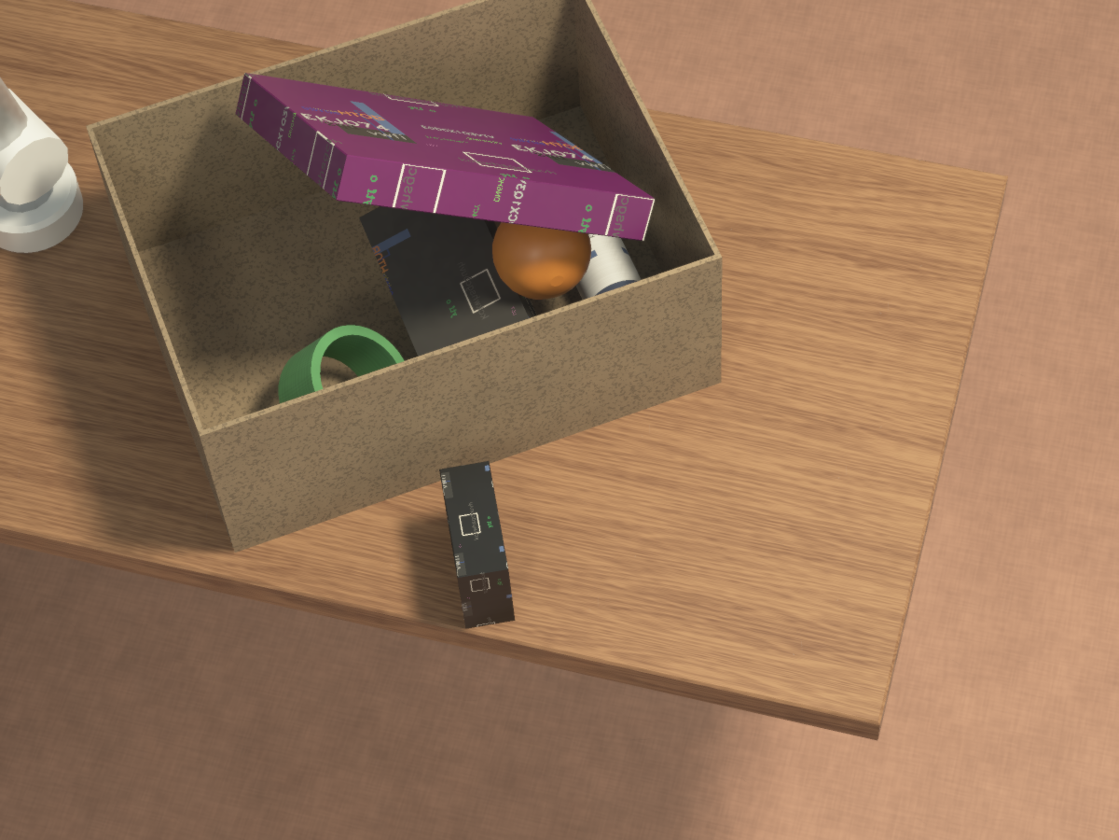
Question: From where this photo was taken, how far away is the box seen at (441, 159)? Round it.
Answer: 2.0 m.

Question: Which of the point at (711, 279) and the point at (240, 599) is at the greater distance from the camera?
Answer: The point at (240, 599).

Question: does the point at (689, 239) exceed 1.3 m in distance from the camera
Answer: Yes.

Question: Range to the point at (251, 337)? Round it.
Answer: 2.2 m.

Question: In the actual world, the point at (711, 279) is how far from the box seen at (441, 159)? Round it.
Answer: 0.2 m.

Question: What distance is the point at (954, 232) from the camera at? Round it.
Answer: 2.2 m.

